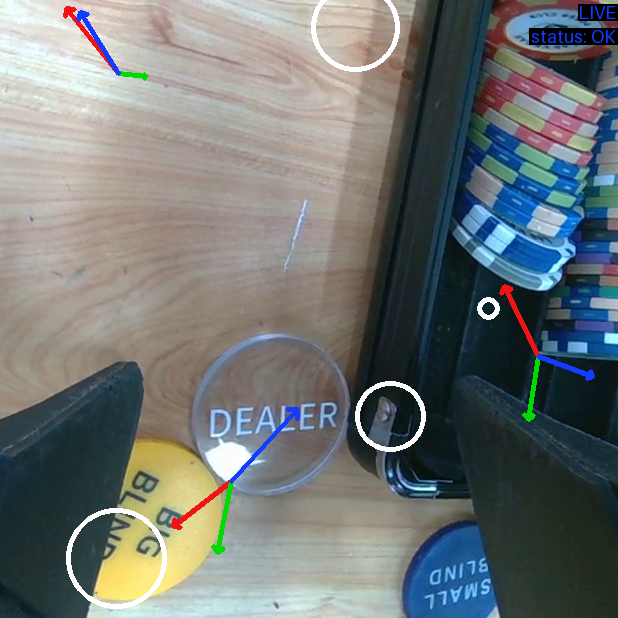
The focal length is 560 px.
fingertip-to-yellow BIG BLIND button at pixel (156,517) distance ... 0.058 m
